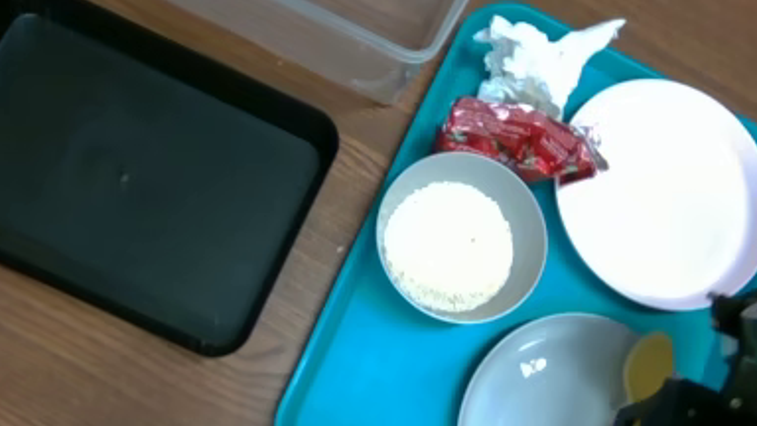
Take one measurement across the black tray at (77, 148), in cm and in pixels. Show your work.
Actual size ≈ 19.1 cm
Edge pixels: (40, 278), (155, 34)
Apparent size = √((155 − 40)² + (278 − 34)²) = 270 px
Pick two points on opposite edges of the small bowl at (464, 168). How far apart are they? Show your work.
Actual size ≈ 12.0 cm
Edge pixels: (462, 152), (462, 322)
Apparent size = 322 − 152 = 170 px
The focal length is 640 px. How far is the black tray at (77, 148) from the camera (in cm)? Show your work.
Depth = focal length × actual size / apparent size = 640 × 19.1 / 270 = 45.3 cm
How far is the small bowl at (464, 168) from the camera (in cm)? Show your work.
Depth = focal length × actual size / apparent size = 640 × 12.0 / 170 = 45.2 cm
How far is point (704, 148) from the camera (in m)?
0.521
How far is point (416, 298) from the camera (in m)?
0.461
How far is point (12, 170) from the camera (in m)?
0.448
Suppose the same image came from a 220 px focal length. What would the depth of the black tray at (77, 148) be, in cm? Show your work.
Depth = focal length × actual size / apparent size = 220 × 19.1 / 270 = 15.6 cm
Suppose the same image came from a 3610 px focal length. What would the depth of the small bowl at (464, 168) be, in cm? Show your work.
Depth = focal length × actual size / apparent size = 3610 × 12.0 / 170 = 254.8 cm
